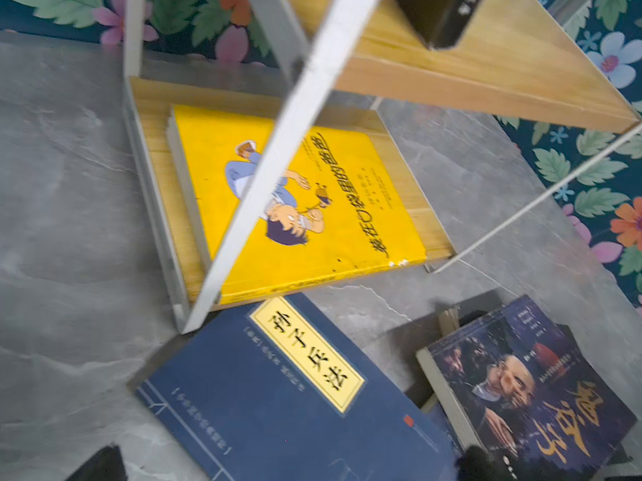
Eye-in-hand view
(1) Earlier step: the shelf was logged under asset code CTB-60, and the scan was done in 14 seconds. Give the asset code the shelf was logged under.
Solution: It was CTB-60.
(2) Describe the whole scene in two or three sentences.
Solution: A small shelf with wooden boards and a pale metal frame stands on a grey marbled floor, with a yellow book showing a cartoon figure on its lower board. A blue book with a cream title panel and a dark book with a man's face on its cover lie on the floor nearby. Behind the shelf is a dark teal surface with a floral pattern.
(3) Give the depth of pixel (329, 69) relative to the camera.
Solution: It's roughly 100 mm from the lens.
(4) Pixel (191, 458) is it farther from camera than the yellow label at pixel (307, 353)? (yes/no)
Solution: no
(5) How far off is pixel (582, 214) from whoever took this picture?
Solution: Somewhere near 754 mm.
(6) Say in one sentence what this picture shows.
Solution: The picture shows a yellow book on the lower board of a small shelf, with more books lying on the grey floor beside it.
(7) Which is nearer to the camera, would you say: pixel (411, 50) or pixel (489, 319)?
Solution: Pixel (411, 50) is closer.
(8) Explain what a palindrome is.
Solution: A palindrome is a word or phrase that reads the same forwards and backwards, such as "level".
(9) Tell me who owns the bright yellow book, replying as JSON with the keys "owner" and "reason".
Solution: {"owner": null, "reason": "The photo doesn't show who the book belongs to."}
